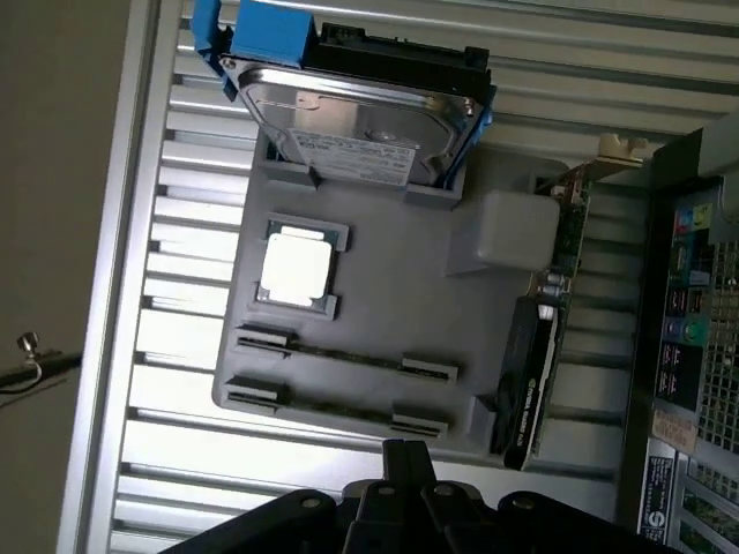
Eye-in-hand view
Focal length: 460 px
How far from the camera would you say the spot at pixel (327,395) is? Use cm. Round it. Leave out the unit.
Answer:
31
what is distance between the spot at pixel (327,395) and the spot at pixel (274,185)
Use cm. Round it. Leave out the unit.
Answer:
15
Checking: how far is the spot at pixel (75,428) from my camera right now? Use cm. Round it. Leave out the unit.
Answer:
32
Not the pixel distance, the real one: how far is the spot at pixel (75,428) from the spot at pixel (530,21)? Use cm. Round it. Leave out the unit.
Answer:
43
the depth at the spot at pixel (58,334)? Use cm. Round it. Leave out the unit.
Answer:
119
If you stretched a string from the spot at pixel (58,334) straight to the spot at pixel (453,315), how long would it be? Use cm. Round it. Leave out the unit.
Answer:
126
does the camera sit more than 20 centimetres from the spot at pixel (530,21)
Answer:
Yes.
